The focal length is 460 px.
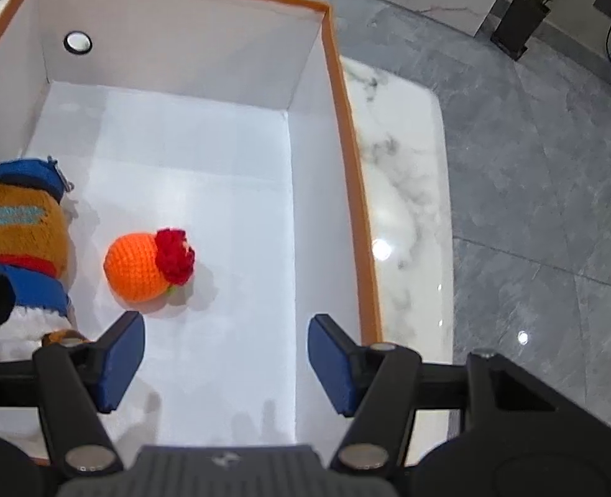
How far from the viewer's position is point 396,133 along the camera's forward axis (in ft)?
1.399

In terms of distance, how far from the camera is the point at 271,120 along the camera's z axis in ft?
1.247

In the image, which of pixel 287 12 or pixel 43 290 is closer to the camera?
pixel 43 290

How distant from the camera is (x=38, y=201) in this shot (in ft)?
0.748

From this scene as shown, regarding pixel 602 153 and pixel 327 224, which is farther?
pixel 602 153

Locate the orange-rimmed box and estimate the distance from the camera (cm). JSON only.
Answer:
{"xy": [350, 168], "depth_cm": 24.0}

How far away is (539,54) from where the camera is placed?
1.568 meters

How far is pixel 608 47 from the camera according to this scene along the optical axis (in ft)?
5.255

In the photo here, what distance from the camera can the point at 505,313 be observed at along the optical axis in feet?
2.945

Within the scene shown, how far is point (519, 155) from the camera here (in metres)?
1.169

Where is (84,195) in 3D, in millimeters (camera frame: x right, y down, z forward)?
(-153, -36, 298)

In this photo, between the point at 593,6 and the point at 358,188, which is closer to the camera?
the point at 358,188

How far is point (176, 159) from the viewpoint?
335 millimetres

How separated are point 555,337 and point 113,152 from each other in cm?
95.8

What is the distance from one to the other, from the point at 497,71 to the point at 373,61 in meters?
0.507

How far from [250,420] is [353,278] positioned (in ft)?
0.373

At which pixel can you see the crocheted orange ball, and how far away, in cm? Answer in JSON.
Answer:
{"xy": [143, 264], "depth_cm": 25.3}

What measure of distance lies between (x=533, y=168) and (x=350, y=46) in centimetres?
60.0

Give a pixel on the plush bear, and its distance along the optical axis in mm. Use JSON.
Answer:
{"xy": [22, 224], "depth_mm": 215}

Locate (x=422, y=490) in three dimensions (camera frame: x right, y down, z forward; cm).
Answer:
(1.6, 3.0, 5.1)
